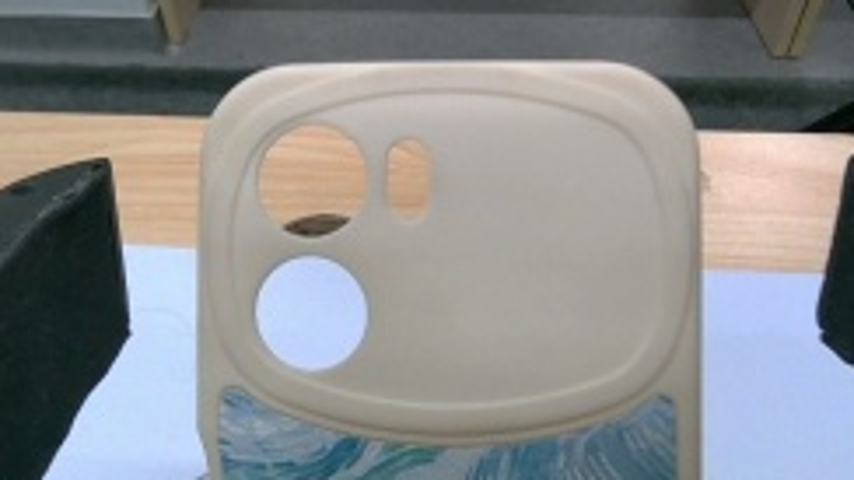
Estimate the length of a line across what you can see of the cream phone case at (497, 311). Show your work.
Physical size ≈ 8.1 cm
Edge pixels: (201, 311), (698, 311)
Size in pixels = 698 − 201 = 497 px
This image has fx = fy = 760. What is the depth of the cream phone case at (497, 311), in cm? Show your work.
Depth = focal length × physical size / size in pixels = 760 × 8.1 / 497 = 12.4 cm
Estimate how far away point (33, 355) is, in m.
0.076
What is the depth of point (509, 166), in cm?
12.5
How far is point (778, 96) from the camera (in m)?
1.347
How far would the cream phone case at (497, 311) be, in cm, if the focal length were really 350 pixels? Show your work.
Depth = focal length × physical size / size in pixels = 350 × 8.1 / 497 = 5.7 cm
